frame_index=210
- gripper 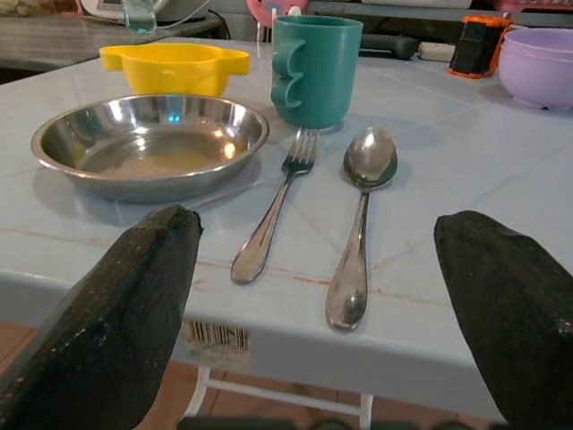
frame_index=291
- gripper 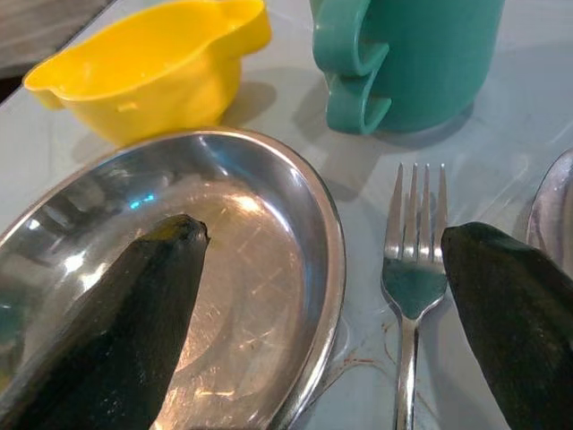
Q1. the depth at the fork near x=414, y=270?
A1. Approximately 12.9 cm.

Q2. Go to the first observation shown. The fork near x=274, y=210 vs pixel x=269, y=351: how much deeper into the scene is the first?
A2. Approximately 6.3 cm.

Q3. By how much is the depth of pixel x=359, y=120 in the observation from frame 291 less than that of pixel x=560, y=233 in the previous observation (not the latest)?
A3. 10.3 cm.

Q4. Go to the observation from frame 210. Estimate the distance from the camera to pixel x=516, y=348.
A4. Approximately 6.6 cm.

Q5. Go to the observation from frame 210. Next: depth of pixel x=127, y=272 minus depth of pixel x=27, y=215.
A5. Approximately -15.3 cm.

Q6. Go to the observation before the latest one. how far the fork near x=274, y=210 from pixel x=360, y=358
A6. Approximately 10.3 cm.

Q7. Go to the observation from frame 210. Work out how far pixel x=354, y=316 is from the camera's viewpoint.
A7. Approximately 15.8 cm.

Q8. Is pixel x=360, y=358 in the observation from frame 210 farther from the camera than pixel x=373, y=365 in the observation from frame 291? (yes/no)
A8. Yes.

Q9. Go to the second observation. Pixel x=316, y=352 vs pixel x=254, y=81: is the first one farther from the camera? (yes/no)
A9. No.

